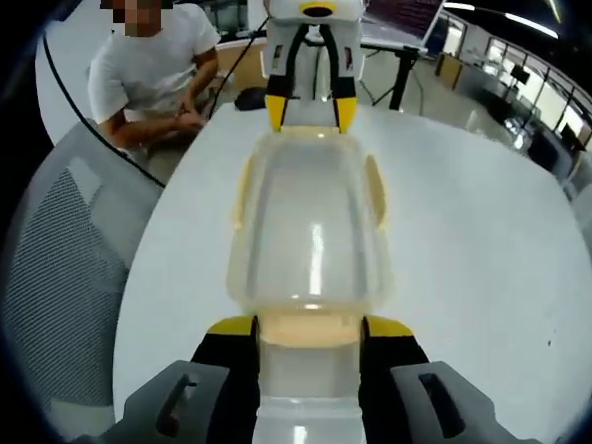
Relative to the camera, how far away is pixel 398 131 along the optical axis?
32.4 centimetres

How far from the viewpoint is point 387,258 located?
0.633 ft

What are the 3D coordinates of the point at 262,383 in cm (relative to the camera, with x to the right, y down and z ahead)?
(-2.9, 13.1, 13.5)

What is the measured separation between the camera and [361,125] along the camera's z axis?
329mm

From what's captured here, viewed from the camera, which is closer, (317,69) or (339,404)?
(339,404)

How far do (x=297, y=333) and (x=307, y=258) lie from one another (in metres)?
0.08

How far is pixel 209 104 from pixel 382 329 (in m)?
0.81

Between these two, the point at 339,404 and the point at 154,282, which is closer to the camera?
the point at 339,404

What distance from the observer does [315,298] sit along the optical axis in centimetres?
16.6

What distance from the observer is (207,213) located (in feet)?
0.76

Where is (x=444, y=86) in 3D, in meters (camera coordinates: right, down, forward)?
(2.953, -2.780, 2.836)

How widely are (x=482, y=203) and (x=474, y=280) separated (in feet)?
0.47

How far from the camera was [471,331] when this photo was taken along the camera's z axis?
14.0cm

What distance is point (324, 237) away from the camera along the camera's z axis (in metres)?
0.20

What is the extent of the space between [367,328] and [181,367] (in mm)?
83

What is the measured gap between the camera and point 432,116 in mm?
1945

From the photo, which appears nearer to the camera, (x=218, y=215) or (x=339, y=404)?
(x=339, y=404)
